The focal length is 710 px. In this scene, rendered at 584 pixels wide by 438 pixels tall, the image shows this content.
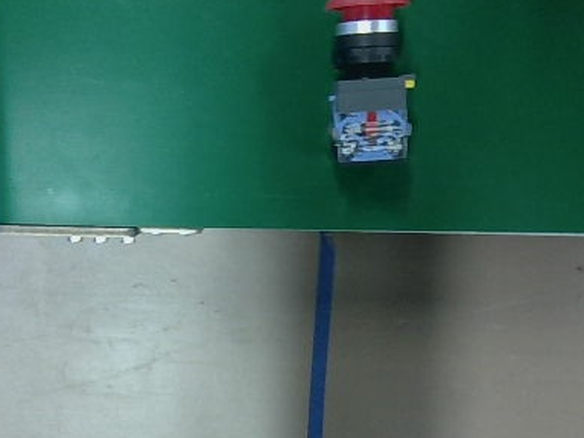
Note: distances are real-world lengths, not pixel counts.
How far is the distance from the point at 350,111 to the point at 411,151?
43 millimetres

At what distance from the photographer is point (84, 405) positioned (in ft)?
1.477

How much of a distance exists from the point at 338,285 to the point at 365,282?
1.7 centimetres

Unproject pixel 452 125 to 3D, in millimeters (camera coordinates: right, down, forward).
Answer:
(82, -48, 373)

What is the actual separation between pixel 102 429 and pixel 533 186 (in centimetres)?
30.5

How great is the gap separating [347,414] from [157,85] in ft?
0.798

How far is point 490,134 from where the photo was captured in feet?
1.228

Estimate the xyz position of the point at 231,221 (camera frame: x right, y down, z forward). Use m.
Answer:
(-0.032, 0.001, 0.372)

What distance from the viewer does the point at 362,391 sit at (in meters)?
0.458

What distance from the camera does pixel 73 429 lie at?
17.79 inches

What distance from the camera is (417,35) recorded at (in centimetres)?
36.6

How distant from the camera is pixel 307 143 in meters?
0.370

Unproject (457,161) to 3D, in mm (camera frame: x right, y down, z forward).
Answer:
(85, -29, 375)

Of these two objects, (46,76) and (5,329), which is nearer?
(46,76)

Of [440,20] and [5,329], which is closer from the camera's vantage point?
[440,20]

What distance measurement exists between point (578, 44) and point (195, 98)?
0.640 feet

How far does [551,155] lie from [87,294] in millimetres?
283

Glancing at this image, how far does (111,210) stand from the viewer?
36.9 cm

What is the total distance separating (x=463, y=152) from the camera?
375 mm

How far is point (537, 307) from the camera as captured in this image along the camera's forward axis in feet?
1.498

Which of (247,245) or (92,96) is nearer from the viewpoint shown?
(92,96)
